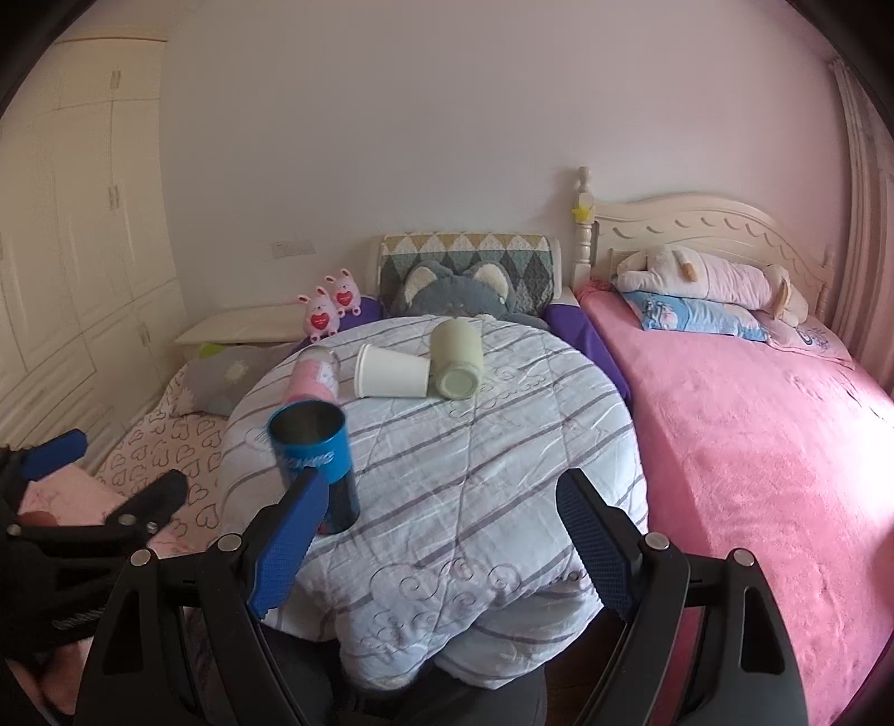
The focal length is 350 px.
**Question:** If a tool sweeps the pink cup at (314,374) rightward in the camera image, does the pink cup at (314,374) get closer to the plush toy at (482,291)?
A. yes B. no
**Answer:** A. yes

**Question:** If a text caption were centered exactly between the pink cup at (314,374) and the plush toy, on which side of the caption would the pink cup at (314,374) be: left or right?
A. right B. left
**Answer:** B. left

**Question:** Flicking between left and right images of a stereo camera here, which would appear to jump more: the plush toy or the white paper cup at (386,374)?
A. the plush toy B. the white paper cup
**Answer:** B. the white paper cup

**Question:** Of the pink cup at (314,374) and the plush toy, is the plush toy the one that isn't nearer the camera?
A. no B. yes
**Answer:** B. yes

